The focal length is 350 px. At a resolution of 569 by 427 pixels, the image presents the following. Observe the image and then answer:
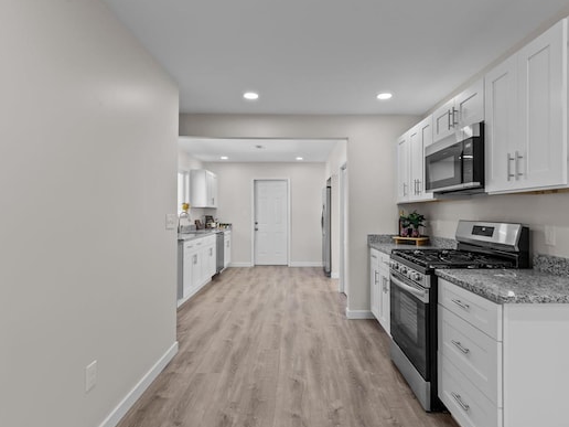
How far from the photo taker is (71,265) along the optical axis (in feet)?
5.56

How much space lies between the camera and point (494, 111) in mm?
2152

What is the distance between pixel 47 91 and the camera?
5.07 ft

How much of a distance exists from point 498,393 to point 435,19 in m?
2.10

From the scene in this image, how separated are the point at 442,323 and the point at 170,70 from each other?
2.79 metres

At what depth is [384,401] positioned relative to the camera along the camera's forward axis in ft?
7.64

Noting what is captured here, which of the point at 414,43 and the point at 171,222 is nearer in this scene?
the point at 414,43

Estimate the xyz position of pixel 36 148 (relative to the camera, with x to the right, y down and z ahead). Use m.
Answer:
(-1.03, -0.27, 1.48)

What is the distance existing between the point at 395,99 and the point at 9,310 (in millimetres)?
3516

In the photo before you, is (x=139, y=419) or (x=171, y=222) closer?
(x=139, y=419)

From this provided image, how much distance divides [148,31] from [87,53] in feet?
2.02

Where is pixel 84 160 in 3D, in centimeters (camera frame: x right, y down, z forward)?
(-102, -27, 180)

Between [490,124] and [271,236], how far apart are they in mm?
6295

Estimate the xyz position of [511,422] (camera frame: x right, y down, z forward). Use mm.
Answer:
(1016, 933, 1512)

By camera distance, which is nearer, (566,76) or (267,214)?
(566,76)

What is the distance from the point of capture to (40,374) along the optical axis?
149 cm

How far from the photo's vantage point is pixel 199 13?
83.5 inches

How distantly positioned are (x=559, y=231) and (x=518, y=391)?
103cm

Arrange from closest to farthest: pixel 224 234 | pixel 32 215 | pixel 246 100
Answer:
pixel 32 215 → pixel 246 100 → pixel 224 234

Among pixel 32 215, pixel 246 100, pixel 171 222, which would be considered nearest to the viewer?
pixel 32 215

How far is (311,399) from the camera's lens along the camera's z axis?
237cm

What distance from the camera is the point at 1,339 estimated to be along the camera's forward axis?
51.1 inches

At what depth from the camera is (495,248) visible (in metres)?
2.48
